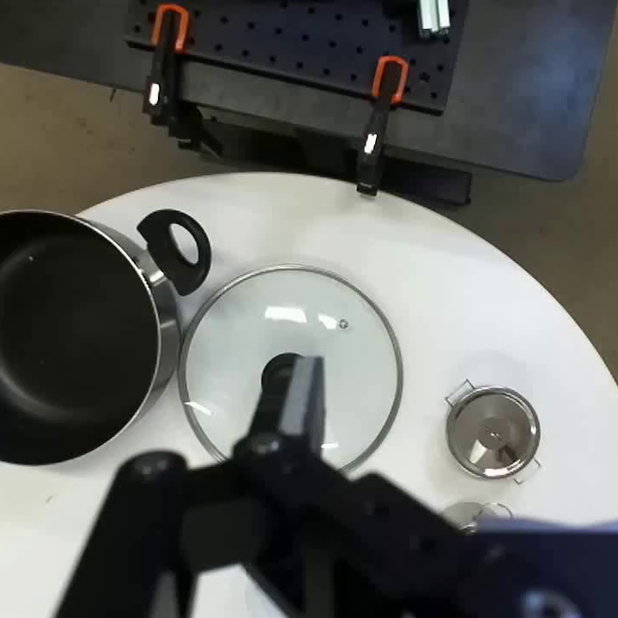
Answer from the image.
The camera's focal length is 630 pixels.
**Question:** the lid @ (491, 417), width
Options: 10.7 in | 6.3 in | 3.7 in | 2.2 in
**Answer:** 3.7 in

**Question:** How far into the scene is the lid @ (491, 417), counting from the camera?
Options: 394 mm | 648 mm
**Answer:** 648 mm

